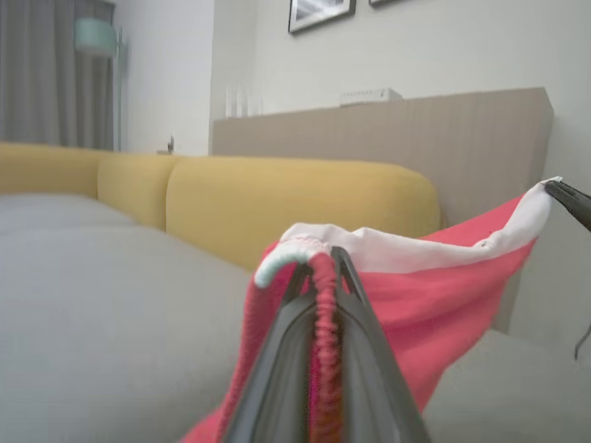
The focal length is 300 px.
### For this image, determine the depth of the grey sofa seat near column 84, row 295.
I'd say 61.3 centimetres.

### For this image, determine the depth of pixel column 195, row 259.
I'd say 92.7 centimetres.

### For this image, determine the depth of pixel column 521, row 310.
I'd say 89.5 centimetres.

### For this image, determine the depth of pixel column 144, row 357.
I'd say 43.9 centimetres.

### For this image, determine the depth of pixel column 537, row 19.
I'd say 84.9 centimetres.

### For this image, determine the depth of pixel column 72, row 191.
I'd say 223.0 centimetres.

